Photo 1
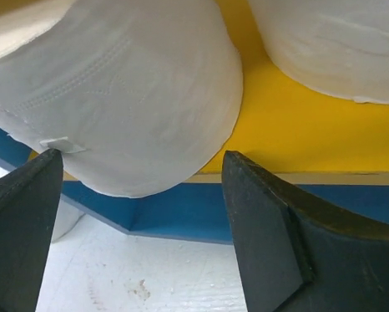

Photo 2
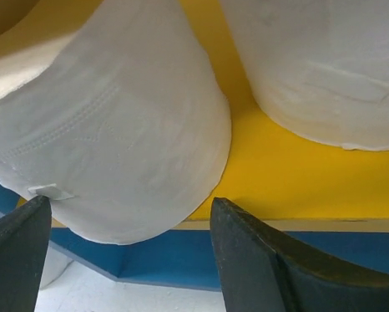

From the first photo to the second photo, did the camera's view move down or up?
up
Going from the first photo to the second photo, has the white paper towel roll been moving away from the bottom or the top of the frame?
the top
